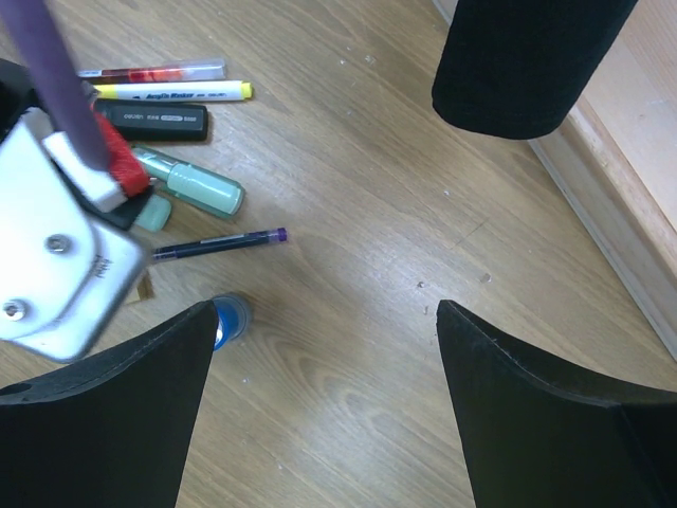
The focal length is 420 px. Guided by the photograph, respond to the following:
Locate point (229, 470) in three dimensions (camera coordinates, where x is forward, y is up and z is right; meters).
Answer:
(0.287, -0.149, -0.078)

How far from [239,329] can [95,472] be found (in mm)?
185

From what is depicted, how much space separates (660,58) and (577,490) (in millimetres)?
360

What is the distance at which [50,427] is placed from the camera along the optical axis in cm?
6.6

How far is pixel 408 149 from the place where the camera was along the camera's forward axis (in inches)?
11.77

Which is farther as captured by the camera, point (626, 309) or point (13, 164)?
point (626, 309)

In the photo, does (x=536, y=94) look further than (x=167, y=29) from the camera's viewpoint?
No

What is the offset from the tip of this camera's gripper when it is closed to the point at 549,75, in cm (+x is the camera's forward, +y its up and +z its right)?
(0.8, 8.9, 8.6)

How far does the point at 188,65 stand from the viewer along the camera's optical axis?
0.290 m

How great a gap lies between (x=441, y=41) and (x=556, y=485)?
12.10 inches

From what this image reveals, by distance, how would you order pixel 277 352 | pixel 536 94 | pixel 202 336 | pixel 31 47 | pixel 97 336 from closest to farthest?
pixel 31 47 < pixel 97 336 < pixel 202 336 < pixel 536 94 < pixel 277 352

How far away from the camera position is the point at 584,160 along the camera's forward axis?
259 mm

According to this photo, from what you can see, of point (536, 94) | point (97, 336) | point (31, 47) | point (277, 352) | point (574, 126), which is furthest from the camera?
point (277, 352)

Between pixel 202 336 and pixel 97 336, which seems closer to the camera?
pixel 97 336

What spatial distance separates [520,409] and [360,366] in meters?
0.218

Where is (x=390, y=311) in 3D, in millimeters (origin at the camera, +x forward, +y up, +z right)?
(294, -39, 35)

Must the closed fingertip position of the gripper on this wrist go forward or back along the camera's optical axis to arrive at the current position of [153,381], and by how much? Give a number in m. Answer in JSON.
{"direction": "back", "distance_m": 0.047}

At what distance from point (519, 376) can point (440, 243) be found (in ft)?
0.725

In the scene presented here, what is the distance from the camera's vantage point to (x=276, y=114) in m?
0.297

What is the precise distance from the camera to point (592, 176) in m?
0.261

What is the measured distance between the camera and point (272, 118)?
297 mm

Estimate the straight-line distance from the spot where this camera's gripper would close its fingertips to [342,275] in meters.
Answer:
0.146

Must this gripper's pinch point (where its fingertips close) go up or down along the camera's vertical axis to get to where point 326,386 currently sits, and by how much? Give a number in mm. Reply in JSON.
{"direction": "down", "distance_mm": 72}

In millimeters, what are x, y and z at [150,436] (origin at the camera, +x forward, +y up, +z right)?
(100, -44, -46)

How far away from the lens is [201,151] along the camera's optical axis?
0.295 metres

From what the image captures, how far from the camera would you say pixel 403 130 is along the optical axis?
11.79 inches

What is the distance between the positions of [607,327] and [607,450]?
291mm
